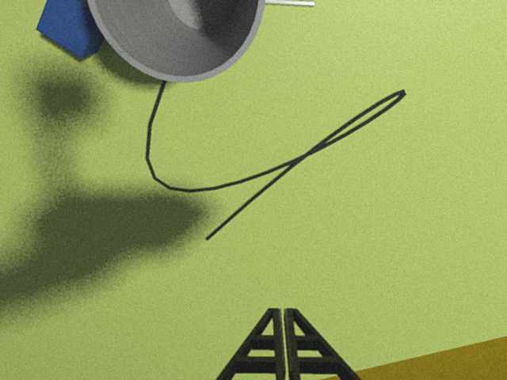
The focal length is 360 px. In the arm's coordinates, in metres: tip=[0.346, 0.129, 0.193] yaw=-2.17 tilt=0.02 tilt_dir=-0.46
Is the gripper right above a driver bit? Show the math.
Driver bit: at (291, 2)
Going straight down, the gripper lands at: (266, 119)
Offset right in the image ≈ 0.015 m
Offset up in the image ≈ 0.082 m
Image right, in the arm's axes = (cos(yaw), sin(yaw)) = (cos(-2.17), sin(-2.17)) = (-0.564, -0.826)
Image up, in the arm's axes = (-sin(yaw), cos(yaw)) = (0.826, -0.564)
Move = offset right * image right + offset up * image up = 0.015 * (-0.564, -0.826) + 0.082 * (0.826, -0.564) = (0.059, -0.059) m
New position = tip + move = (0.346, 0.129) + (0.059, -0.059) = (0.405, 0.070) m
Distance to move = sqrt(0.059^2 + (-0.059)^2) = 0.083 m
Lined up (within 0.02 m)? 0.083 >= 0.02, so no
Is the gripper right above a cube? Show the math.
Cube: at (71, 26)
Going straight down, the gripper lands at: (266, 119)
Offset right in the image ≈ -0.125 m
Offset up in the image ≈ 0.068 m
Image right, in the arm's axes = (cos(yaw), sin(yaw)) = (cos(-2.17), sin(-2.17)) = (-0.564, -0.826)
Image up, in the arm's axes = (-sin(yaw), cos(yaw)) = (0.826, -0.564)
Move = offset right * image right + offset up * image up = -0.125 * (-0.564, -0.826) + 0.068 * (0.826, -0.564) = (0.127, 0.065) m
New position = tip + move = (0.346, 0.129) + (0.127, 0.065) = (0.473, 0.194) m
Distance to move = sqrt(0.127^2 + 0.065^2) = 0.143 m
Lined up (within 0.02 m)? 0.143 >= 0.02, so no
